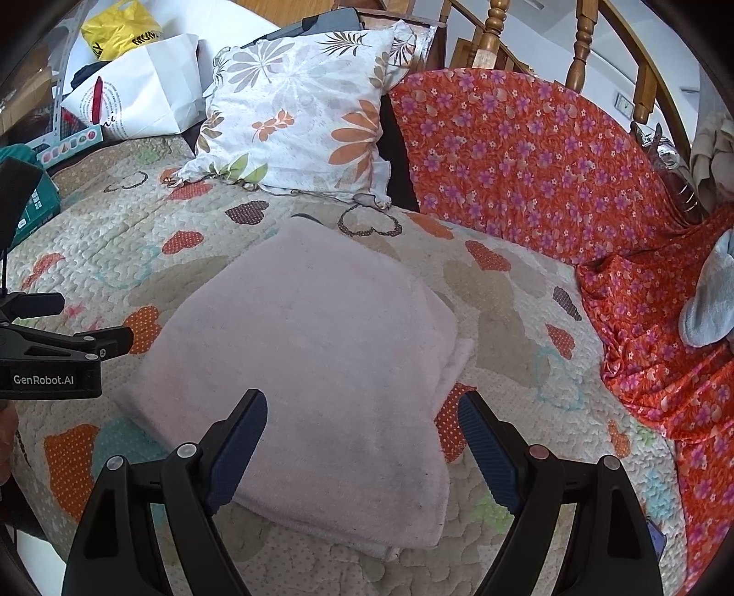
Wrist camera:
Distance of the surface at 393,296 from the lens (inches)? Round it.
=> roughly 10 in
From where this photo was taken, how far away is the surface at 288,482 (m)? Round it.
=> roughly 0.13 m
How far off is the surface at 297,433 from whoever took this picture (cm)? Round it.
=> roughly 15 cm
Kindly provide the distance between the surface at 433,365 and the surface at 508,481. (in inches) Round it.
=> roughly 6 in
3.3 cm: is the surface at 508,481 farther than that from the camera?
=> yes
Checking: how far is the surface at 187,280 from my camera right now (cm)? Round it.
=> roughly 26 cm
